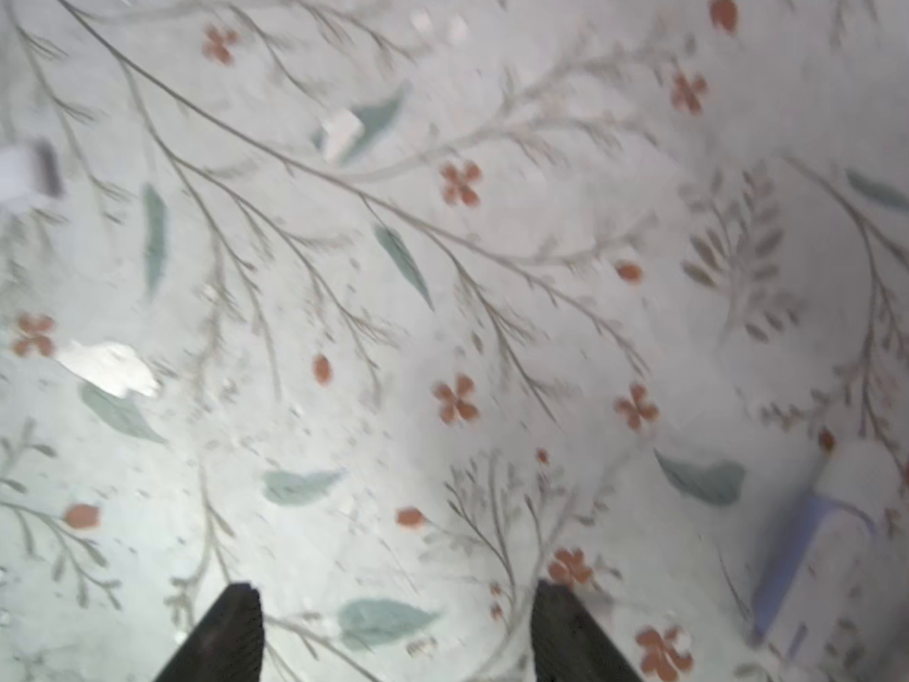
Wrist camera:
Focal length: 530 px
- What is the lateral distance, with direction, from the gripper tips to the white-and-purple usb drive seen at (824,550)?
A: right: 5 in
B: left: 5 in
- A
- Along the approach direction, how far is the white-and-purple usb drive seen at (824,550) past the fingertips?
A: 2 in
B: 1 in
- A
